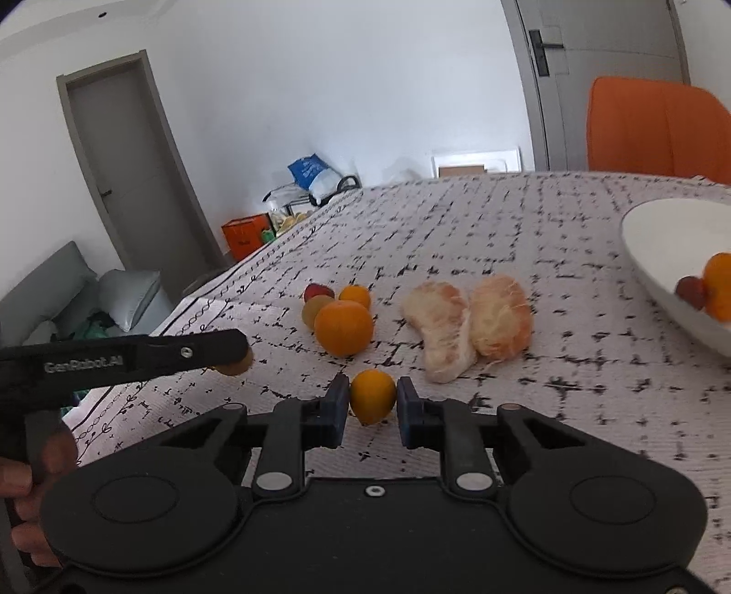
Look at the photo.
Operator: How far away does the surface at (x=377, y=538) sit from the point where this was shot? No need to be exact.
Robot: about 0.04 m
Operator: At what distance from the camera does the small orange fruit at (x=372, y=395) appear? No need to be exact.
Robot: about 0.12 m
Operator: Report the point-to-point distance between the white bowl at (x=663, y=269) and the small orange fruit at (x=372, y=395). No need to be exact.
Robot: about 0.22 m
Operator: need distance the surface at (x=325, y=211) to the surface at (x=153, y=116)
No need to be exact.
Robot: about 2.49 m
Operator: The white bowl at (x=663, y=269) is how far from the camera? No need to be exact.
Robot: about 0.18 m
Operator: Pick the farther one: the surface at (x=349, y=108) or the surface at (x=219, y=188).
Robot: the surface at (x=219, y=188)
